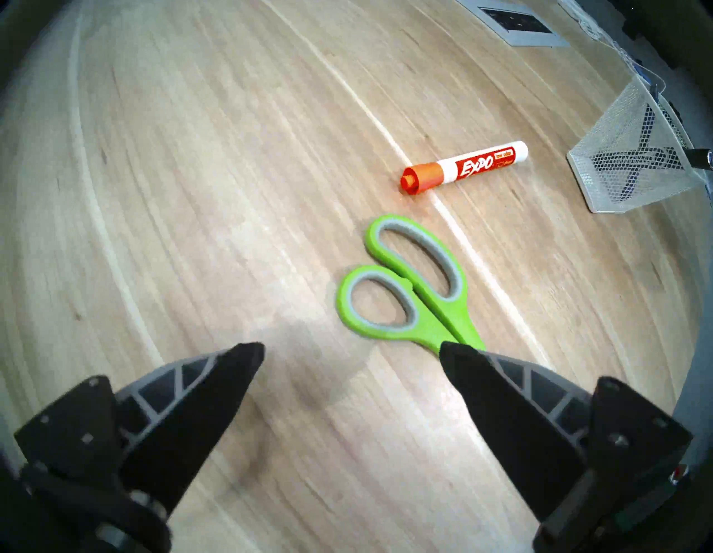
Say how far the orange-capped marker at (467, 166) is from the surface at (241, 302).
Answer:
~17.2 centimetres.
Is the orange-capped marker at (467, 166) farther from the camera than the surface at (541, 154)?
Answer:
No.
From where this photo was taken, how far away is the surface at (241, 302)?
Answer:
~14.6 centimetres.
Using depth, how far is the surface at (279, 369) from the surface at (402, 142)?
Answer:
~17.7 centimetres.
Check which of the surface at (531, 385) and the surface at (241, 494) is farther from the camera.
Answer:
The surface at (241, 494).
What's the depth to the surface at (578, 111)?
Answer:
~28.2 centimetres.
